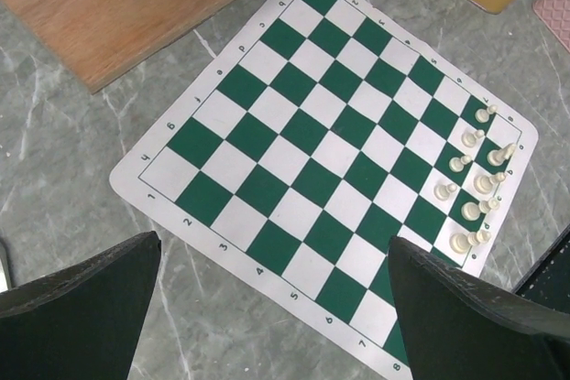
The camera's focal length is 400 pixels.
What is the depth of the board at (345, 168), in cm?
39.5
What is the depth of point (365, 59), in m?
0.43
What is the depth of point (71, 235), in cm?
31.3
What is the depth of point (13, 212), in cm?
30.8
